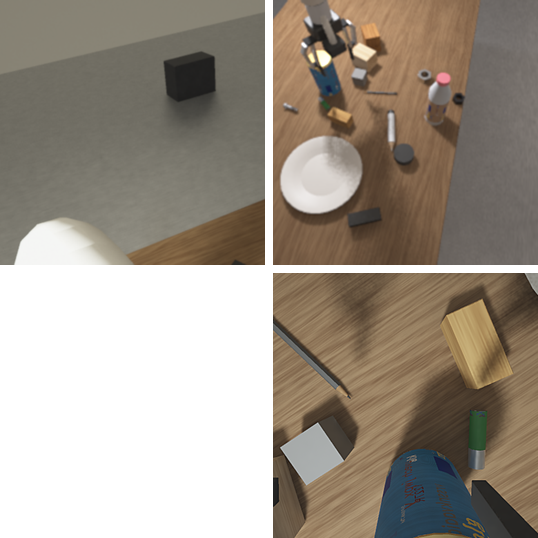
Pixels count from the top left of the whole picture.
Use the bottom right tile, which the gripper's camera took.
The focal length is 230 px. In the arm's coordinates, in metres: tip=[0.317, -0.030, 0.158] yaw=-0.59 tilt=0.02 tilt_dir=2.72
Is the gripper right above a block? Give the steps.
Block: at (475, 346)
Spot straight below the gripper: (391, 432)
Gap right in the picture: about 0.063 m
Gap up in the picture: about 0.073 m
Picture right, in the arm's axes = (cos(yaw), sin(yaw)) = (cos(-0.59), sin(-0.59)) = (0.831, -0.556)
Picture up, in the arm's axes = (-sin(yaw), cos(yaw)) = (0.556, 0.831)
Move = gap right * picture right + gap up * picture up = 0.063 * (0.831, -0.556) + 0.073 * (0.556, 0.831) = (0.093, 0.026) m
Target = tip + move = (0.317, -0.030) + (0.093, 0.026) = (0.410, -0.004) m
Distance to move = sqrt(0.093^2 + 0.026^2) = 0.097 m
Lined up (within 0.02 m)? 0.097 >= 0.02, so no
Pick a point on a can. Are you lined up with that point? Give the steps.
Can: at (426, 500)
Spot straight below the gripper: (391, 432)
Gap right in the picture: about 0.023 m
Gap up in the picture: about -0.013 m
Picture right, in the arm's axes = (cos(yaw), sin(yaw)) = (cos(-0.59), sin(-0.59)) = (0.831, -0.556)
Picture up, in the arm's axes = (-sin(yaw), cos(yaw)) = (0.556, 0.831)
Move = gap right * picture right + gap up * picture up = 0.023 * (0.831, -0.556) + (-0.013) * (0.556, 0.831) = (0.012, -0.024) m
Target = tip + move = (0.317, -0.030) + (0.012, -0.024) = (0.329, -0.054) m
Distance to move = sqrt(0.012^2 + (-0.024)^2) = 0.027 m
Lined up (within 0.02 m)? 0.027 >= 0.02, so no
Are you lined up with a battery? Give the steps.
Battery: at (477, 439)
Spot straight below the gripper: (391, 432)
Gap right in the picture: about 0.073 m
Gap up in the picture: about -0.002 m
Picture right, in the arm's axes = (cos(yaw), sin(yaw)) = (cos(-0.59), sin(-0.59)) = (0.831, -0.556)
Picture up, in the arm's axes = (-sin(yaw), cos(yaw)) = (0.556, 0.831)
Move = gap right * picture right + gap up * picture up = 0.073 * (0.831, -0.556) + (-0.002) * (0.556, 0.831) = (0.060, -0.042) m
Target = tip + move = (0.317, -0.030) + (0.060, -0.042) = (0.377, -0.072) m
Distance to move = sqrt(0.060^2 + (-0.042)^2) = 0.073 m
Lined up (within 0.02 m)? 0.073 >= 0.02, so no
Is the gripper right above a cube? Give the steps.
Cube: at (318, 449)
Spot straight below the gripper: (391, 432)
Gap right in the picture: about -0.053 m
Gap up in the picture: about -0.007 m
Picture right, in the arm's axes = (cos(yaw), sin(yaw)) = (cos(-0.59), sin(-0.59)) = (0.831, -0.556)
Picture up, in the arm's axes = (-sin(yaw), cos(yaw)) = (0.556, 0.831)
Move = gap right * picture right + gap up * picture up = -0.053 * (0.831, -0.556) + (-0.007) * (0.556, 0.831) = (-0.048, 0.024) m
Target = tip + move = (0.317, -0.030) + (-0.048, 0.024) = (0.269, -0.006) m
Distance to move = sqrt((-0.048)^2 + 0.024^2) = 0.054 m
Lined up (within 0.02 m)? 0.054 >= 0.02, so no
